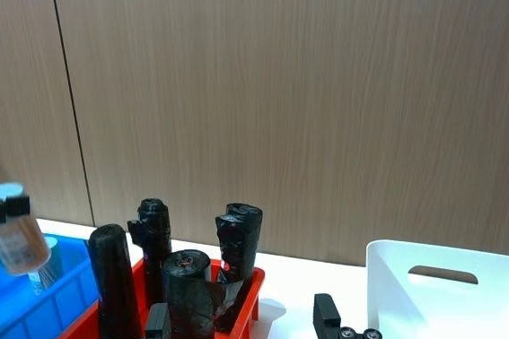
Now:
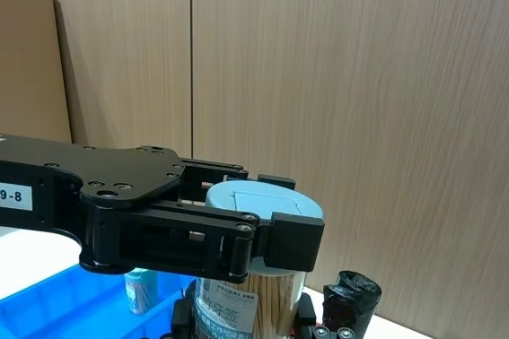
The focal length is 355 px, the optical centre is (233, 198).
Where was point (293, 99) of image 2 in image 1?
[169, 70]
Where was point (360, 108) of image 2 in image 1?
[227, 71]
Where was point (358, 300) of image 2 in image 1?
[245, 221]
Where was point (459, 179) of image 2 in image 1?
[313, 120]
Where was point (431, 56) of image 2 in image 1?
[274, 19]
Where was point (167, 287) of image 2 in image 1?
[72, 263]
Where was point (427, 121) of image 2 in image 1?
[281, 75]
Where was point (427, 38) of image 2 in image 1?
[269, 4]
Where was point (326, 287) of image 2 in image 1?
[217, 218]
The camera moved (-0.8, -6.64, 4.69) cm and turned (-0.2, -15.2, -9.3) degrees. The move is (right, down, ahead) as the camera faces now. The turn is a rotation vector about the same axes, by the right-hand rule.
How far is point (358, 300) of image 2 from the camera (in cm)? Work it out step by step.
Same point in image 1: (245, 221)
Lens distortion: small
With the camera's turn undone = (245, 221) rotated by (0.2, 15.2, 9.3) degrees = (338, 230)
Disparity in y = 230 - 300 = -70 px
Pixels from centre = 230 - 198 = 32 px
Depth = (focal length · move down - pixels from centre · move ahead) / disparity = (355 · (-6.64) - 32 · 4.69) / (-70) = (-2357.2 - 150.08) / (-70) = -2507.28 / (-70) = 35.8 cm
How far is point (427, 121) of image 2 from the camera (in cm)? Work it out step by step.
Same point in image 1: (281, 75)
Lens distortion: small
With the camera's turn undone = (281, 75) rotated by (0.2, 15.2, 9.3) degrees = (405, 81)
Disparity in y = 81 - 121 = -40 px
Pixels from centre = 81 - 198 = -117 px
Depth = (focal length · move down - pixels from centre · move ahead) / disparity = (355 · (-6.64) - (-117) · 4.69) / (-40) = (-2357.2 - (-548.73)) / (-40) = -1808.47 / (-40) = 45.2 cm
